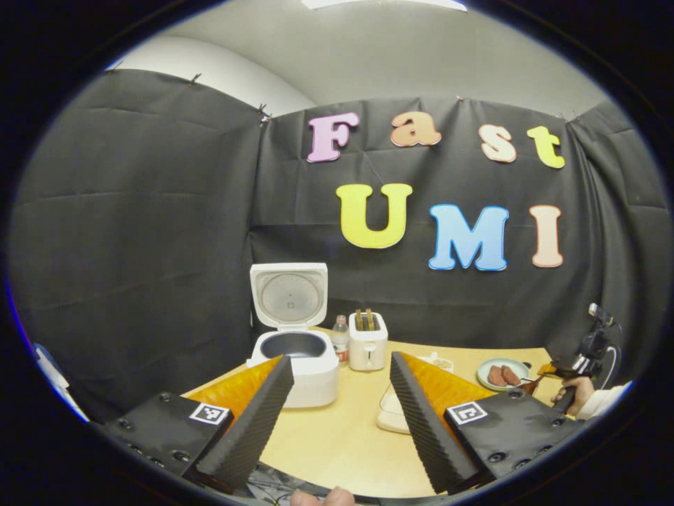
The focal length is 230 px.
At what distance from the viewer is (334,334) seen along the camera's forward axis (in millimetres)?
767

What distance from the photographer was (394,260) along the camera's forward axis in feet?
3.277

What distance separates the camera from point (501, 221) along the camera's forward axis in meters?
0.783

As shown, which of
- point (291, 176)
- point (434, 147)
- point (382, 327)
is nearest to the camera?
point (382, 327)

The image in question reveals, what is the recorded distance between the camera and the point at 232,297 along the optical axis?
3.553ft

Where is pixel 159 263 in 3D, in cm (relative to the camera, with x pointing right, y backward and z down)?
(-76.2, -73.9, 4.9)

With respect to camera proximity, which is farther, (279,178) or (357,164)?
(279,178)

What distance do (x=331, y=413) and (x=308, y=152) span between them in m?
1.352

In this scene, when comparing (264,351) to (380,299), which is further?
(380,299)

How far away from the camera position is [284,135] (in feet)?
4.001

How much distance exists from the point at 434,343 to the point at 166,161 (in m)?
1.606

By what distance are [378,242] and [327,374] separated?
0.694 metres

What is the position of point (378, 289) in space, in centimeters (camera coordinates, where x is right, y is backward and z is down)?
(19.8, -103.4, 19.8)

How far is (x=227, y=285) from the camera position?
1063mm

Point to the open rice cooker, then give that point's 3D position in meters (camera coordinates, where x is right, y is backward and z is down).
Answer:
(298, 351), at (-0.148, -0.757, 0.419)

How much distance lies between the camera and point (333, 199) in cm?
109.1

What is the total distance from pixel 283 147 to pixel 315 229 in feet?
2.109

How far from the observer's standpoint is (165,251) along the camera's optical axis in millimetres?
766
